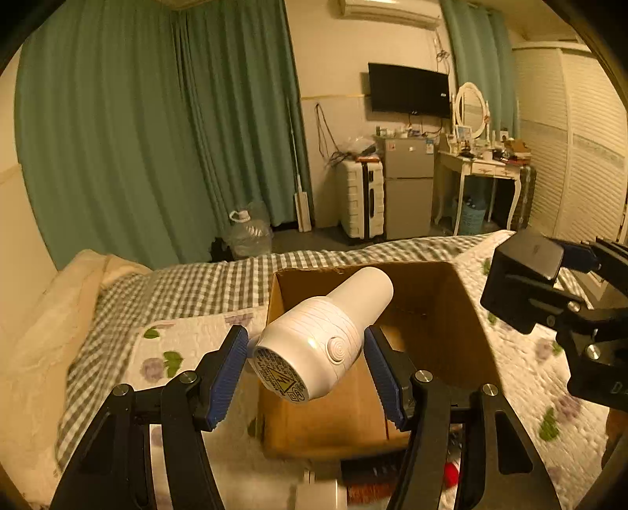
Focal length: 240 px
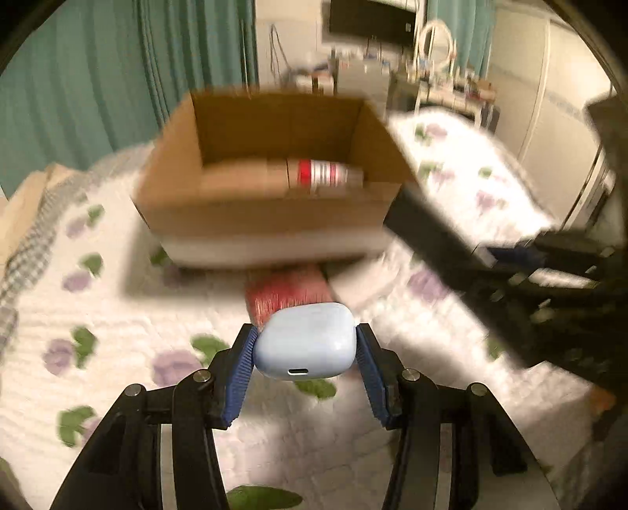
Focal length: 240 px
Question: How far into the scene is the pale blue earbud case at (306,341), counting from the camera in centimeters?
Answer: 10.3 centimeters

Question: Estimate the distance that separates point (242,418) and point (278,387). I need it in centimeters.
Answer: 3.5 centimeters

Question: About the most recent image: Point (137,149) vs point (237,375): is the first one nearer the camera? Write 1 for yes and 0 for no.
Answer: 0

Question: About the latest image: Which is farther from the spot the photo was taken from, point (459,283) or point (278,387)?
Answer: point (278,387)

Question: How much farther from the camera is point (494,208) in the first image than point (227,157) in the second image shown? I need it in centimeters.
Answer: 151.2 centimeters

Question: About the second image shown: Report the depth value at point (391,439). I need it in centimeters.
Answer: 13.0 centimeters

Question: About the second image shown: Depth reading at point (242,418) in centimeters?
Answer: 13.8 centimeters

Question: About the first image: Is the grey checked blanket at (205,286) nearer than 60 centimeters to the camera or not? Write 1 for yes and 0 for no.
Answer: 1

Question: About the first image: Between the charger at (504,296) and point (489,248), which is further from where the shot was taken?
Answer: point (489,248)

